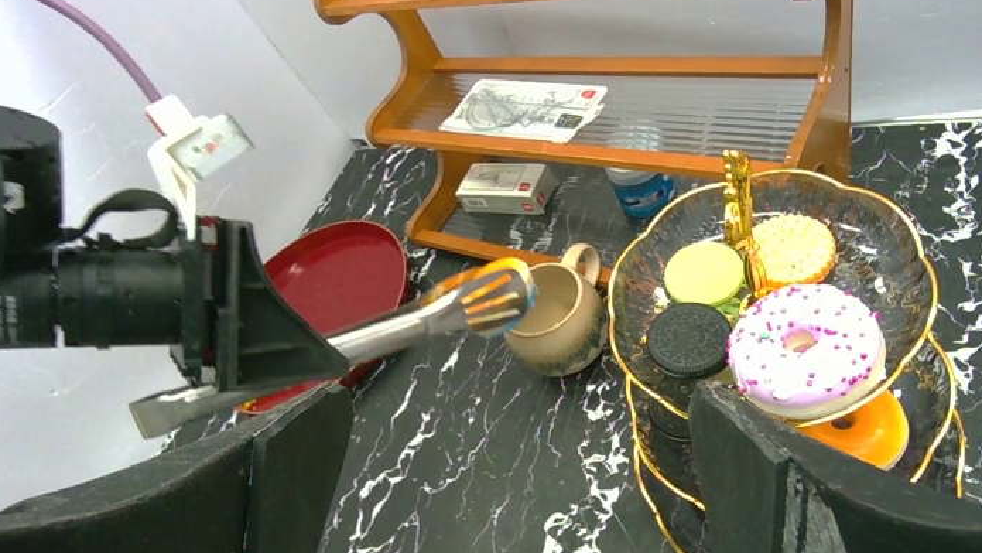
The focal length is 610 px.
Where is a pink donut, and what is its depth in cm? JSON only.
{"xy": [807, 338], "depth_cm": 27.5}
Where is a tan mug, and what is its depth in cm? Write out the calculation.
Location: (557, 340)
Opposite edges: (547, 263), (562, 375)
Apparent span = √((562 - 547)² + (375 - 263)²) = 113 px
True span ≈ 10.9 cm
Depth = focal length · true span / apparent span = 610 · 10.9 / 113 = 58.8 cm
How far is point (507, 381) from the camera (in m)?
0.647
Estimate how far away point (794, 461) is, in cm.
9.3
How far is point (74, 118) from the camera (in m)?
0.714
